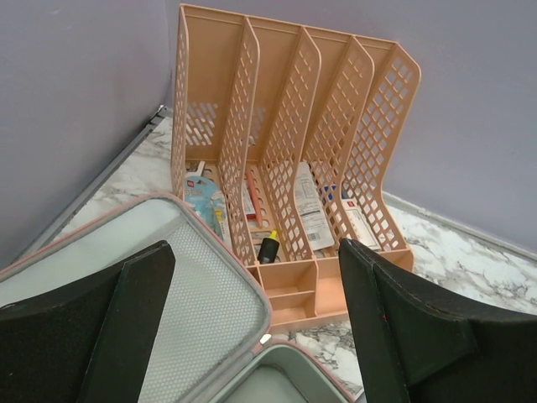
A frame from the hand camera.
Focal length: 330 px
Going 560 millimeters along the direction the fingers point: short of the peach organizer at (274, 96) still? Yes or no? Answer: No.
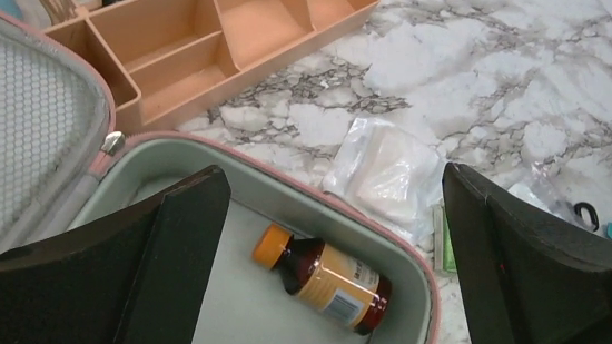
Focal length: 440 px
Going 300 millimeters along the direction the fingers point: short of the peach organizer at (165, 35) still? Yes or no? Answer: No.
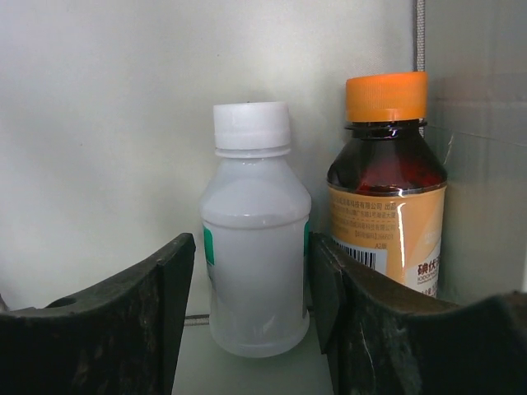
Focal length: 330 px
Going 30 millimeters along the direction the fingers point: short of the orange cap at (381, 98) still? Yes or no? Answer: No.
